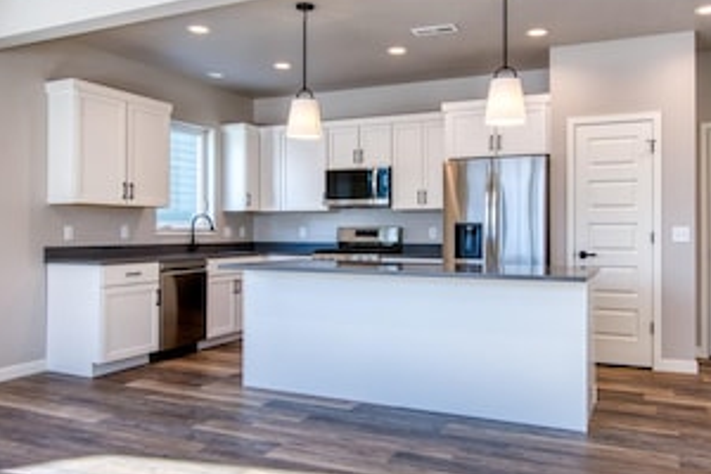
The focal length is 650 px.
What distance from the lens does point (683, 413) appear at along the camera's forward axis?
3929mm

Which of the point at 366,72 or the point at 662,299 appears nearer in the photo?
the point at 662,299

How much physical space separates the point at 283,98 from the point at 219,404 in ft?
14.2

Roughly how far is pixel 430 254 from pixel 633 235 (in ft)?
6.89

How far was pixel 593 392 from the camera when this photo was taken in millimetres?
4001

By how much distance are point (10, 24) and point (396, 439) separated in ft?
11.9

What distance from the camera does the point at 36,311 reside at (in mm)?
5059

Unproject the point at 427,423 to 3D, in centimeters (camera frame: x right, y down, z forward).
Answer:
(42, 108, 374)

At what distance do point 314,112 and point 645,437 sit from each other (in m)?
2.64

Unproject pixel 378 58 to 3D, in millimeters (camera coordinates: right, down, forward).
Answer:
(201, -1608, 5833)

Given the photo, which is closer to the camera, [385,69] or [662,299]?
[662,299]

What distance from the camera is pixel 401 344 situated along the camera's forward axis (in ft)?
13.2

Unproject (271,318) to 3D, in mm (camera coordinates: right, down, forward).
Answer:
(-588, 572, 4496)

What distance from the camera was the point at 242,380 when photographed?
15.4 feet

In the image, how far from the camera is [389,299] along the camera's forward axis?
13.3ft

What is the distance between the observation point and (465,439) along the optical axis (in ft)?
11.3

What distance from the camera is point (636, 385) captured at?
4.64m

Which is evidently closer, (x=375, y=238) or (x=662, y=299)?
(x=662, y=299)

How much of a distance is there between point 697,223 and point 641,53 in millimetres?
1550

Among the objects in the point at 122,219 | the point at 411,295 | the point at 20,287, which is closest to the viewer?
the point at 411,295

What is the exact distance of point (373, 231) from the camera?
6818 mm

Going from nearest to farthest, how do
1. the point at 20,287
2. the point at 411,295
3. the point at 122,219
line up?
the point at 411,295 < the point at 20,287 < the point at 122,219

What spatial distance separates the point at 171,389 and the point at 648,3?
419 cm
